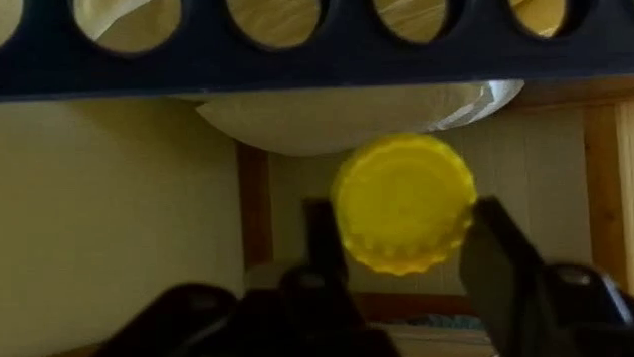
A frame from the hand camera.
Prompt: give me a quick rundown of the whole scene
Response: A round yellow object with a ridged edge sits between the dark gripper fingers, slightly blurred. A dark blue bar with a row of round holes runs across the top, with something pale and curved behind it. Cream panels and brown wooden strips fill the background.

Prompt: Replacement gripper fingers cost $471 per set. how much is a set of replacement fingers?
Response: A set costs $471.

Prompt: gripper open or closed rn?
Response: Partly open, fingers apart

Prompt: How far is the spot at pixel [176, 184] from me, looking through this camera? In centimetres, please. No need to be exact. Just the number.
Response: 216

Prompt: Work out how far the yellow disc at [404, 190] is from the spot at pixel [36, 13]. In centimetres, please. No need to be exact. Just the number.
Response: 9

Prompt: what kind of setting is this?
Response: It looks like an indoor spot with pale panels and brown wooden trim.

